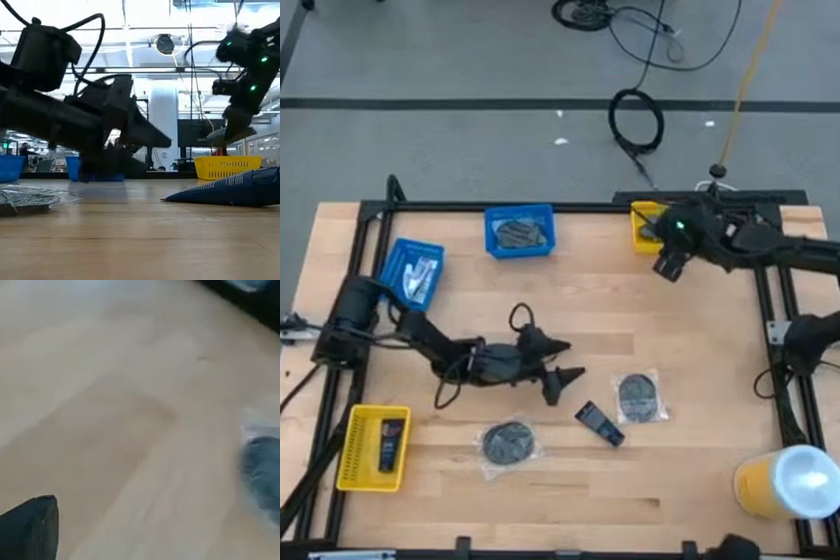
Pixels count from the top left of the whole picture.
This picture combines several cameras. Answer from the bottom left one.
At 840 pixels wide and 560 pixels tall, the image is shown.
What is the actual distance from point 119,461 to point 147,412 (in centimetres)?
4.8

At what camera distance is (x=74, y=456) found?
0.555 feet

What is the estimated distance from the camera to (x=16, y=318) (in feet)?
0.775

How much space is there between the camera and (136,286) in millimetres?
370

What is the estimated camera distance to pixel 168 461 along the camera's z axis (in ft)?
0.639

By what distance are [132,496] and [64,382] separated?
0.076 meters

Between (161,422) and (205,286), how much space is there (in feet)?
1.009

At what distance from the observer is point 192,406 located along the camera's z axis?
0.247 metres

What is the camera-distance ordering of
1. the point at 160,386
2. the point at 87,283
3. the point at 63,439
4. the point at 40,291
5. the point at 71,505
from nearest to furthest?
the point at 71,505 < the point at 63,439 < the point at 160,386 < the point at 40,291 < the point at 87,283

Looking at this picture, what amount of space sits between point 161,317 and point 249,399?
0.346 feet

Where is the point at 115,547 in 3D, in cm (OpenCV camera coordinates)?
(-0.9, 4.7, 14.3)

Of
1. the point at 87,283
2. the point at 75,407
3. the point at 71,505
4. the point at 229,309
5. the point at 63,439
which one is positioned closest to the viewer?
the point at 71,505

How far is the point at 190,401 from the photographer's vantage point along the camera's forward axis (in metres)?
0.250

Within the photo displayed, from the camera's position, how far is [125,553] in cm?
14.3

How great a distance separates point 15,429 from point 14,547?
9.5 cm

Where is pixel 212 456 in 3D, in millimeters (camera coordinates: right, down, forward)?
(39, 20, 213)

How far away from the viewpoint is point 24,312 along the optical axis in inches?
9.65

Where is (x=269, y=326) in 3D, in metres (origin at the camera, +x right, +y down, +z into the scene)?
(0.150, -0.107, 0.459)

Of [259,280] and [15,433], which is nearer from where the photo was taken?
[15,433]

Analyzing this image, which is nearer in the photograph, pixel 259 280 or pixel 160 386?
pixel 160 386

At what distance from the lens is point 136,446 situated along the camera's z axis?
0.631ft

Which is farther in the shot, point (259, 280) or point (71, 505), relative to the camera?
point (259, 280)

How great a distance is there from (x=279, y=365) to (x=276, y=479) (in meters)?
0.193
